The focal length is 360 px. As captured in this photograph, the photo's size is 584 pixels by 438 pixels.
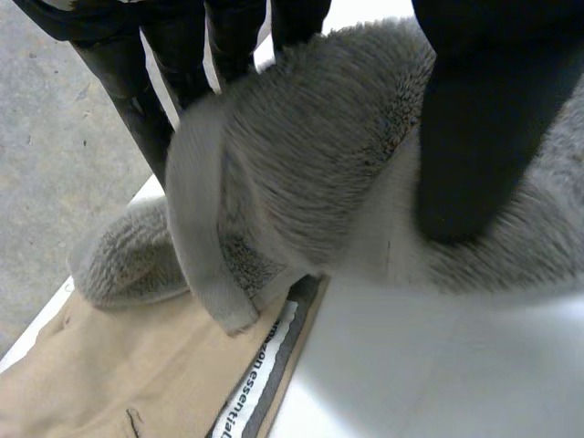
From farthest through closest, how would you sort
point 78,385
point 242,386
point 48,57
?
point 48,57
point 78,385
point 242,386

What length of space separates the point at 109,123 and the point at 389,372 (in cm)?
54.5

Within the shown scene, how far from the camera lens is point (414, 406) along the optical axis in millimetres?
113

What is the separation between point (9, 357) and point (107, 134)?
33.7 centimetres

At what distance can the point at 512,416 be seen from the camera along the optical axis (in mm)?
100

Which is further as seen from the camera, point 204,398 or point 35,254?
point 35,254

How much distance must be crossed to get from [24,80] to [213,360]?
50.1cm

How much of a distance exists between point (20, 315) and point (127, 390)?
43.7 cm

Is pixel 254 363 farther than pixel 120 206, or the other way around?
pixel 120 206

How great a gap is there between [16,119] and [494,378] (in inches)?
23.10

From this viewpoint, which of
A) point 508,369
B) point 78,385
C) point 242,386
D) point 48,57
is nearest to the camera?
point 508,369

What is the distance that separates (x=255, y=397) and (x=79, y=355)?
111mm

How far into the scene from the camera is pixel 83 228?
53.1cm

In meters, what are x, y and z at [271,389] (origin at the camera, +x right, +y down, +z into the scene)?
(-0.009, 0.068, 0.145)

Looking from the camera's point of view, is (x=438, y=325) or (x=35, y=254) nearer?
(x=438, y=325)

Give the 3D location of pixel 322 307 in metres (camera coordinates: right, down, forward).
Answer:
(0.013, 0.037, 0.154)

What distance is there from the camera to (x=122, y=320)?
0.206 m

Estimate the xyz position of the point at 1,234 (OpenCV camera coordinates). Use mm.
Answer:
(-393, 16, 478)

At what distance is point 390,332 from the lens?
13.1 centimetres

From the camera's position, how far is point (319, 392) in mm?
134

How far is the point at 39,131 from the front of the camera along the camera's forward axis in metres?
0.484

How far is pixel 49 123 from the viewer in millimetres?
489

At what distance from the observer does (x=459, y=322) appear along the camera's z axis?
0.122 m
